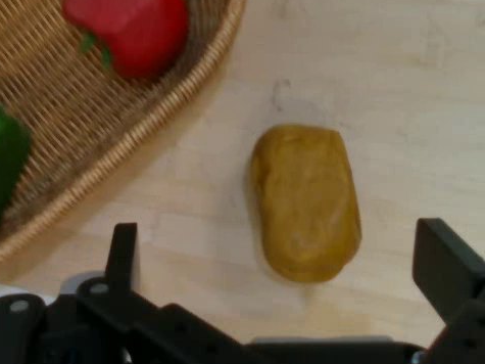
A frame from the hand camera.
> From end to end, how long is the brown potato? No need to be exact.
9 centimeters
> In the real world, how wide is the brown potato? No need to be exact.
5 centimeters
